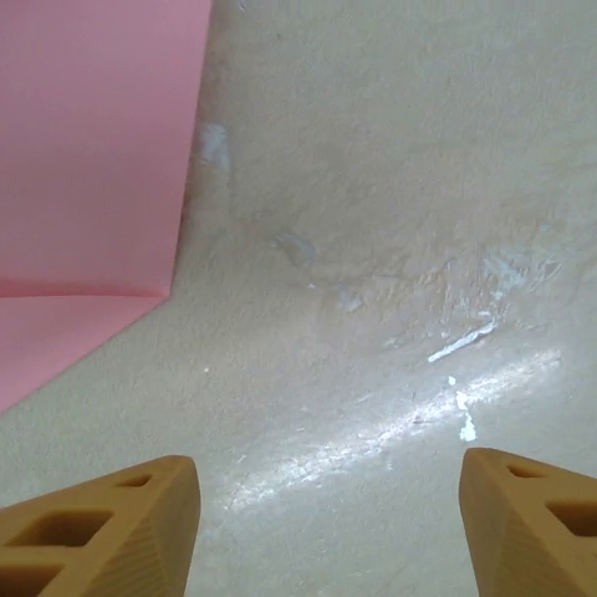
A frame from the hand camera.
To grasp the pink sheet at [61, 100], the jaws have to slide left.
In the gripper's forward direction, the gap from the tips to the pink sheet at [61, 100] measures 8 cm.
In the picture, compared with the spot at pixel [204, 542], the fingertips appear higher.
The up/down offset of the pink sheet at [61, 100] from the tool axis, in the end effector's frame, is 6 cm up.
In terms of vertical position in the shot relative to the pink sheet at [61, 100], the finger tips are further down.
